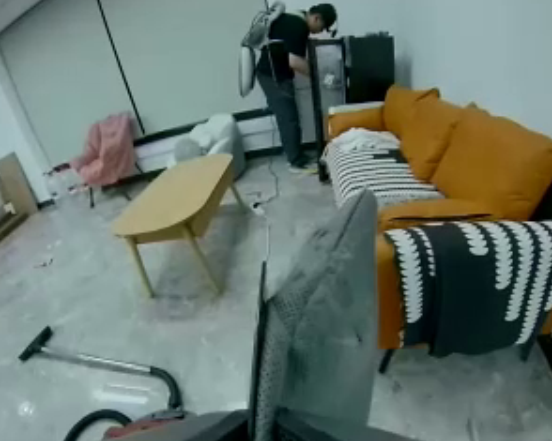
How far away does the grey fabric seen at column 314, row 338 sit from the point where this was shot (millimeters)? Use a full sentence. The estimated depth of the grey fabric seen at column 314, row 338 from the camera is 105mm.
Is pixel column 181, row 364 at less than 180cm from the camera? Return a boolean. True
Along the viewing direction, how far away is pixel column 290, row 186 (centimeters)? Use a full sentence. Along the camera's viewing axis, pixel column 290, row 186 is 238.4cm out.
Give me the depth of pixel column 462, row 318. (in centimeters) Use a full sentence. From the lens, pixel column 462, row 318 is about 62.7cm away.
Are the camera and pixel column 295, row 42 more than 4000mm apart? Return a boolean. False
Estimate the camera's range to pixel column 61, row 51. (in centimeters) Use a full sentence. From the viewpoint of this photo, pixel column 61, row 51 is 282.4cm away.
